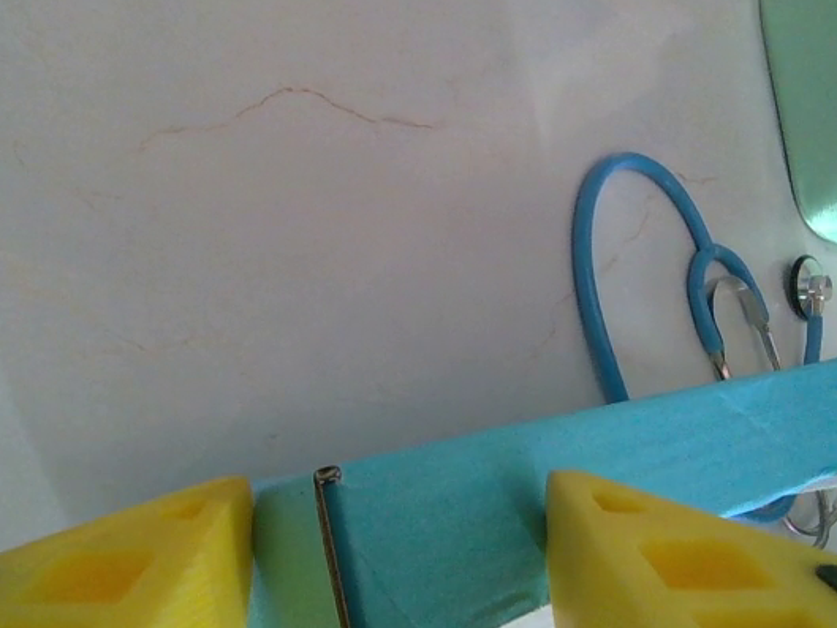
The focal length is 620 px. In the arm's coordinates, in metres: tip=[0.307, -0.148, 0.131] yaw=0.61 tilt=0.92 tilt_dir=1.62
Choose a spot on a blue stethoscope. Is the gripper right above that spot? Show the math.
Blue stethoscope: at (809, 288)
Spot straight below the gripper: (397, 507)
Error right in the image ≈ 0.401 m
Error up in the image ≈ 0.114 m
Image right, in the arm's axes = (cos(yaw), sin(yaw)) = (cos(0.61), sin(0.61)) = (0.820, 0.573)
Image up, in the arm's axes = (-sin(yaw), cos(yaw)) = (-0.573, 0.820)
Move = error right × image right + error up × image up = 0.401 × (0.820, 0.573) + 0.114 × (-0.573, 0.820) = (0.263, 0.323) m
Goal = tip + move = (0.307, -0.148) + (0.263, 0.323) = (0.570, 0.175) m
Length of the move = √(0.263² + 0.323²) = 0.417 m
Lined up (within 0.02 m)? 0.417 ≥ 0.02, so no
